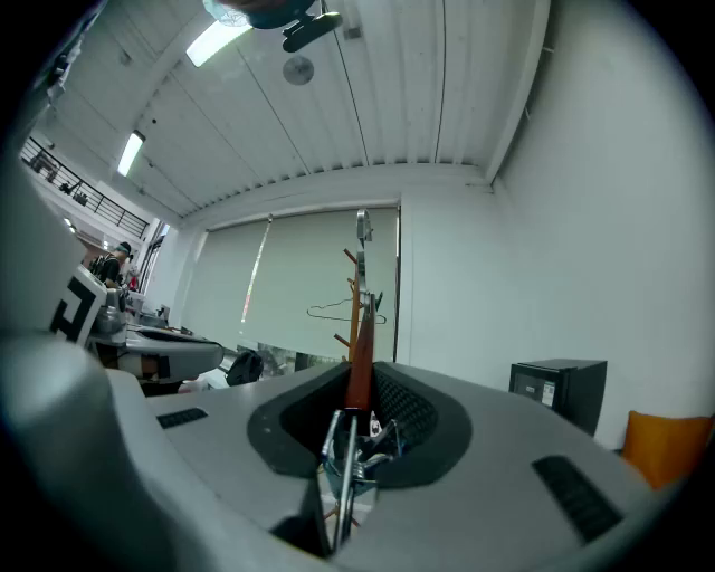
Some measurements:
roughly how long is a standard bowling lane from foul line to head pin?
About 18 m (60 ft)
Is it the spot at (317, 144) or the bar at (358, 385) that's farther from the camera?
spot at (317, 144)
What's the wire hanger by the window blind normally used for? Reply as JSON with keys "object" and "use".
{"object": "wire hanger", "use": "hanging up clothes"}
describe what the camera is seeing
A fisheye view of a white-walled room with a corrugated ceiling and strip lights, a grey surface with a dark recessed opening up close, a wooden stand with a wire hanger by a pale blind, a black box-shaped unit and something orange on the right, and a person in the far left background.
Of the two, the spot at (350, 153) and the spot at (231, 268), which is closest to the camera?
spot at (350, 153)
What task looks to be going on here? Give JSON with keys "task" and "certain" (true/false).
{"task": "unclear, no obvious manipulation under way", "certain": false}
